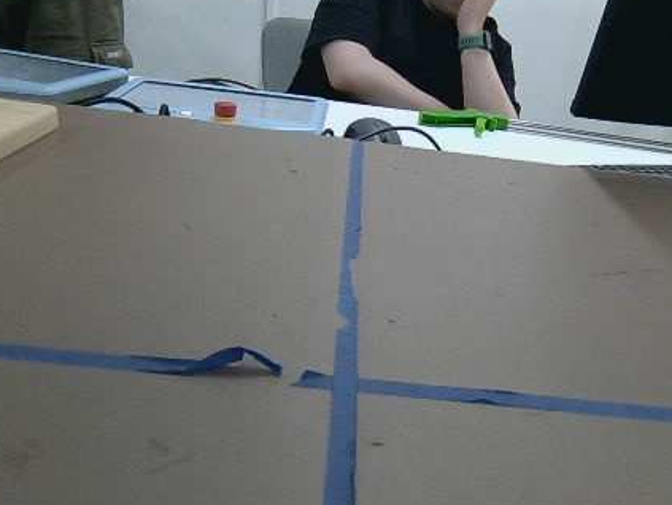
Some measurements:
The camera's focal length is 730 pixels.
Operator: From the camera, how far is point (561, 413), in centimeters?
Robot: ~28.9 centimeters
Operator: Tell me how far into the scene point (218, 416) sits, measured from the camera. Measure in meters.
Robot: ~0.267 meters
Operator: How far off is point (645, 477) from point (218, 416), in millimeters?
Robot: ~156 millimeters
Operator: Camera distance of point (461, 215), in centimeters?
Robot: ~50.6 centimeters
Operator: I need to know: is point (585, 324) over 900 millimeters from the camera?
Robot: No
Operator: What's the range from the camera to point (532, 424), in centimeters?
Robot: ~28.0 centimeters
